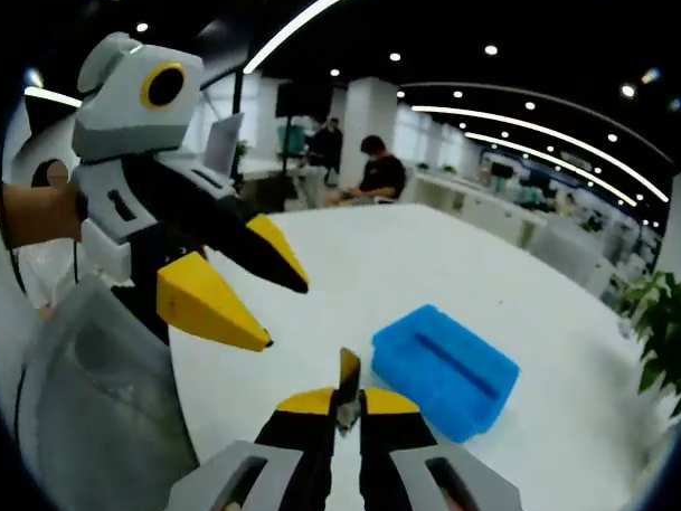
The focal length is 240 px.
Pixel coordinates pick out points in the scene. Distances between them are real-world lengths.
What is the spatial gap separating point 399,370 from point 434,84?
414.5 centimetres

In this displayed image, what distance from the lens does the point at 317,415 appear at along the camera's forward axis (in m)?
0.075

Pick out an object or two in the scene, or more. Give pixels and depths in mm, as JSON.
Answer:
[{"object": "tweezers", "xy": [348, 372], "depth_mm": 89}]

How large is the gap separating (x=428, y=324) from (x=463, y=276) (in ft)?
0.915

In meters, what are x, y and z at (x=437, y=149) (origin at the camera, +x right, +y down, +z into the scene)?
(2.316, -2.603, 4.981)

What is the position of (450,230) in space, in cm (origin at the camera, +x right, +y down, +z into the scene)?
(42.6, -10.0, 85.3)

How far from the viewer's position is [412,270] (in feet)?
1.748

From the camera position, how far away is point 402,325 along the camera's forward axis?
0.951 ft

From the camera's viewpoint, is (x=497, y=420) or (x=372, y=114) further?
(x=372, y=114)

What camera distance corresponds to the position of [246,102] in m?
3.259

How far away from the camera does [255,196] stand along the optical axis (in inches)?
98.86

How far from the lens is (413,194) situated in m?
3.175

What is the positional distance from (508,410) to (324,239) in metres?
0.564

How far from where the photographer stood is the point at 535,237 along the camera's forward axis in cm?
231.0

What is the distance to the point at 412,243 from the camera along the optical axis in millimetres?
681

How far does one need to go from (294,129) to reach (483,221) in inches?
83.52

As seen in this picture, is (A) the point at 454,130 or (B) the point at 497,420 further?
(A) the point at 454,130

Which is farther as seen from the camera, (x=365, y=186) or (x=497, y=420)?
(x=365, y=186)
